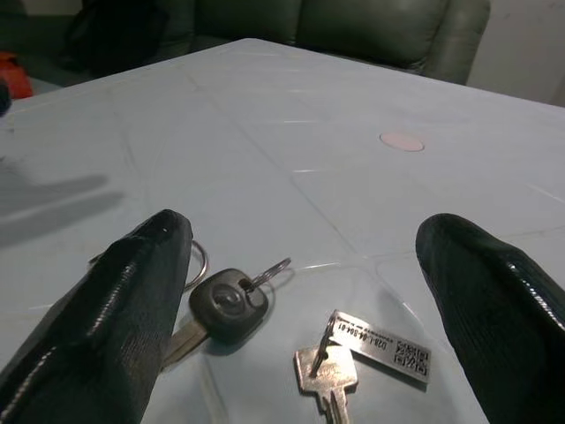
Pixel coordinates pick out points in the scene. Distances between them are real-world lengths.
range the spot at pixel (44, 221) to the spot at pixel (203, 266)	10.3 centimeters
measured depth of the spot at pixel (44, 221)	21.2 centimeters
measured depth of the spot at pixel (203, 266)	19.3 centimeters
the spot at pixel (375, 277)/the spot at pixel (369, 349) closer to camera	the spot at pixel (369, 349)
